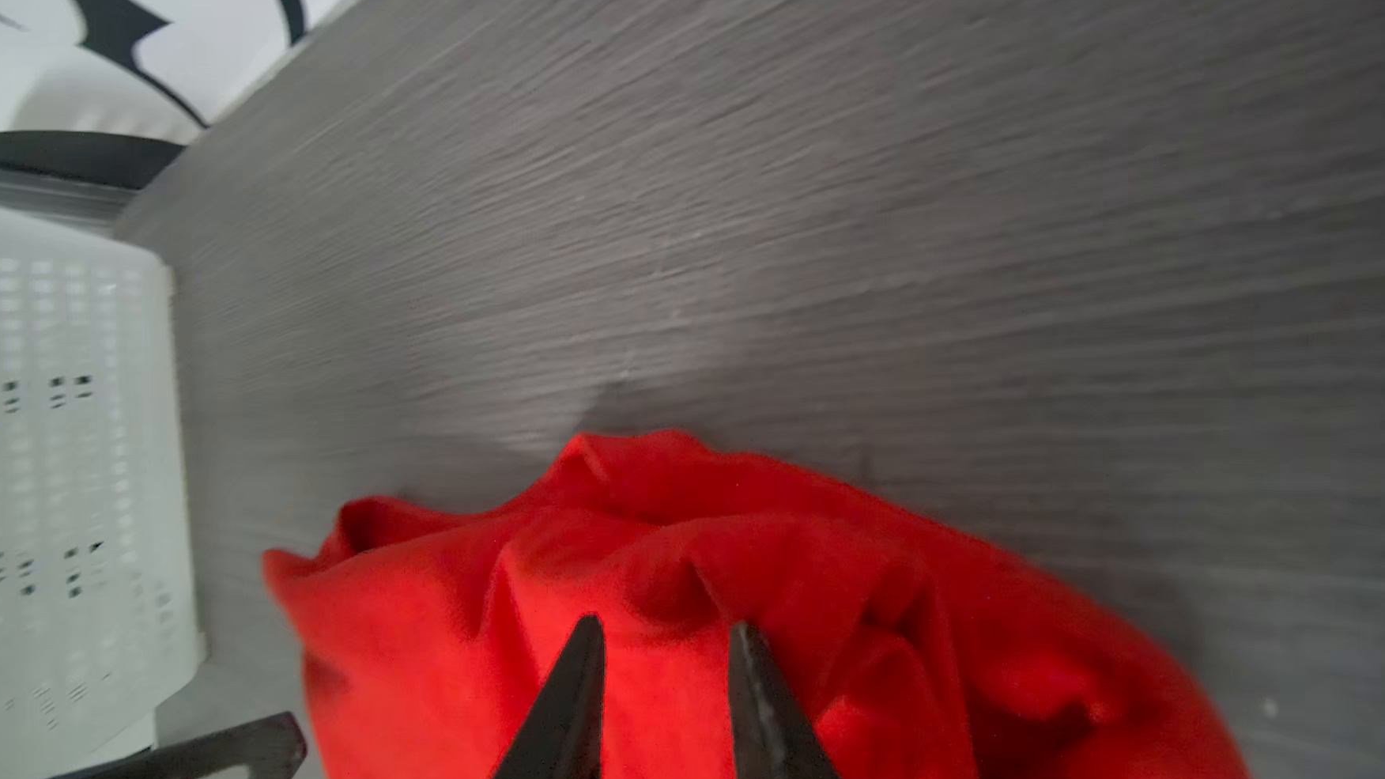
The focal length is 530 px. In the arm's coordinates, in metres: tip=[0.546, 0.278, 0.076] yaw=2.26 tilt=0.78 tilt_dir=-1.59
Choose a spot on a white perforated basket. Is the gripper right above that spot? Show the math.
White perforated basket: pixel (68, 625)
Spot straight below the gripper: (717, 606)
Gap right in the picture ≈ -0.389 m
Gap up in the picture ≈ -0.093 m
Picture right, in the arm's axes = (cos(yaw), sin(yaw)) = (cos(2.26), sin(2.26)) = (-0.636, 0.772)
Picture up, in the arm's axes = (-sin(yaw), cos(yaw)) = (-0.772, -0.636)
Move = gap right × picture right + gap up × picture up = -0.389 × (-0.636, 0.772) + (-0.093) × (-0.772, -0.636) = (0.319, -0.241) m
Goal = tip + move = (0.546, 0.278) + (0.319, -0.241) = (0.865, 0.037) m
Distance to move = √(0.319² + (-0.241)²) = 0.400 m
Lined up (within 0.02 m)? 0.400 ≥ 0.02, so no
